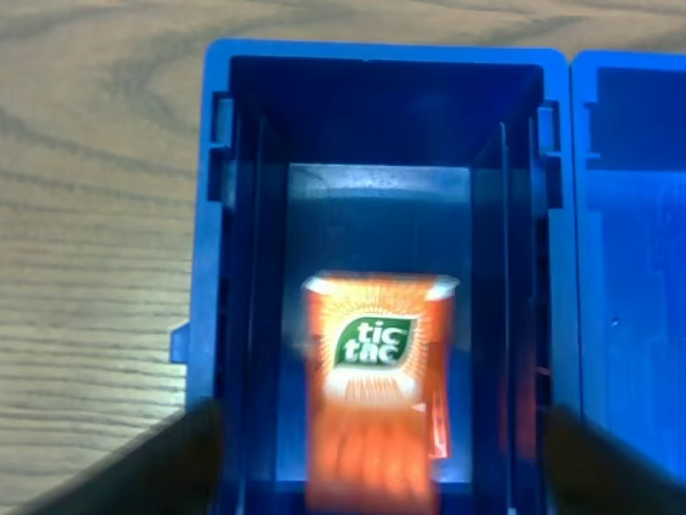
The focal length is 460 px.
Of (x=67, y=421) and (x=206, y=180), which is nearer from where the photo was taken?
(x=206, y=180)

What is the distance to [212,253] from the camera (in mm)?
121

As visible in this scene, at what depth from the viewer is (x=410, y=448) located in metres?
0.146

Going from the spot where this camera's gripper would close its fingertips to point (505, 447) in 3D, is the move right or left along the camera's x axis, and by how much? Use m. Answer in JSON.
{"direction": "right", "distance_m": 0.020}

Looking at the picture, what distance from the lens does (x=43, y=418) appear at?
201mm

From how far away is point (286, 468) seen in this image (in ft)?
0.612

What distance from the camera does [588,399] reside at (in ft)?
0.356

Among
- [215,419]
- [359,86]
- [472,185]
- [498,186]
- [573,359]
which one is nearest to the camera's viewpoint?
[215,419]

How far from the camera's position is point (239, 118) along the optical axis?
0.134 meters

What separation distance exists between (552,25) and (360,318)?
0.169 metres

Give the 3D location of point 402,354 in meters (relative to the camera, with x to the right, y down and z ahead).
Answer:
(0.019, 0.031, 0.147)

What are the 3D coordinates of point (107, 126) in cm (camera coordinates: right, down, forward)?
(-10.6, -6.0, 21.7)

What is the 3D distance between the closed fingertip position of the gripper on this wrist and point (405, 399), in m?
0.052

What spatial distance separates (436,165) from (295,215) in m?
0.065

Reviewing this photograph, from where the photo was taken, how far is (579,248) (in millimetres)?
114

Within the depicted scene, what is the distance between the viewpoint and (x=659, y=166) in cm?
18.8

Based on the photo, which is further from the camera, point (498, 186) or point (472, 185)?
point (472, 185)

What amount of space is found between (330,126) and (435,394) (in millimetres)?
98

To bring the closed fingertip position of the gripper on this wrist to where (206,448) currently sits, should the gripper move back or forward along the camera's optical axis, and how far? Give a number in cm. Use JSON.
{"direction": "back", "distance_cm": 1.8}

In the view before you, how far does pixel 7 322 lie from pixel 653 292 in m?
0.278

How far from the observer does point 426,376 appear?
0.147m

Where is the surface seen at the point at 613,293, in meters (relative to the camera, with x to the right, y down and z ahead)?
(0.115, 0.016, 0.189)

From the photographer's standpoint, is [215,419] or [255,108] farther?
[255,108]

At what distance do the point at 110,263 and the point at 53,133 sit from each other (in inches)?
2.64

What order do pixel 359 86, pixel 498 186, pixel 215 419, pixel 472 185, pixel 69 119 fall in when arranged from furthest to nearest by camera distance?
1. pixel 69 119
2. pixel 472 185
3. pixel 498 186
4. pixel 359 86
5. pixel 215 419

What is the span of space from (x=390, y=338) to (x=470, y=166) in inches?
3.58

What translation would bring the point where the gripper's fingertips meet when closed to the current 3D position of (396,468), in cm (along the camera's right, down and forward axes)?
(1.1, 3.1, 5.0)
